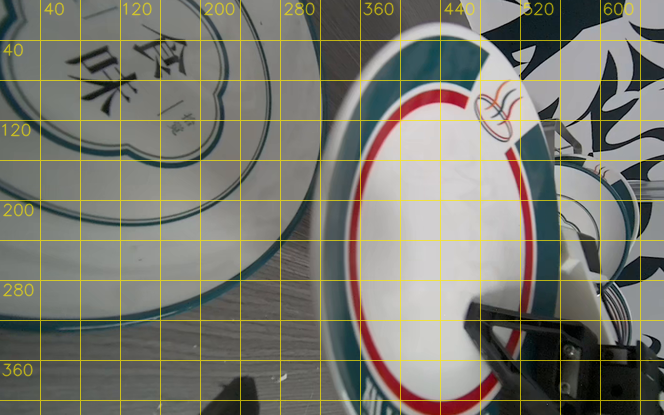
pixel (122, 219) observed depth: 14.6 cm
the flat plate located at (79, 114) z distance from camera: 13.9 cm
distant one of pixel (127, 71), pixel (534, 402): Pixel (127, 71)
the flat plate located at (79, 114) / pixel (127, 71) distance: 2.5 cm
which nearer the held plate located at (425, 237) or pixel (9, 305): Pixel (9, 305)
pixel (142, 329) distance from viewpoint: 16.1 cm
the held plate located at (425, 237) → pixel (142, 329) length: 14.2 cm
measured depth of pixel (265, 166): 18.8 cm
